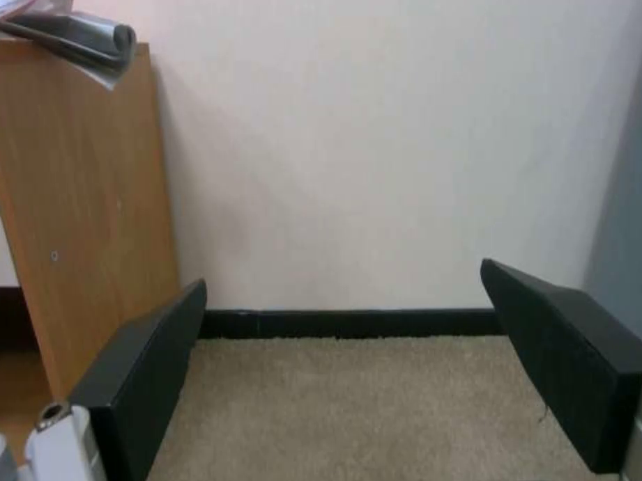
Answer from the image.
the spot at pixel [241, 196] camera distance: 647 mm
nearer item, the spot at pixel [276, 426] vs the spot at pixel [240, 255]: The spot at pixel [276, 426]
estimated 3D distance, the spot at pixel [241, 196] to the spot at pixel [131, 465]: 584 mm
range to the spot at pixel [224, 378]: 659 mm
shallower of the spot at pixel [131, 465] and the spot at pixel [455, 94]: The spot at pixel [131, 465]
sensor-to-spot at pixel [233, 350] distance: 717 mm
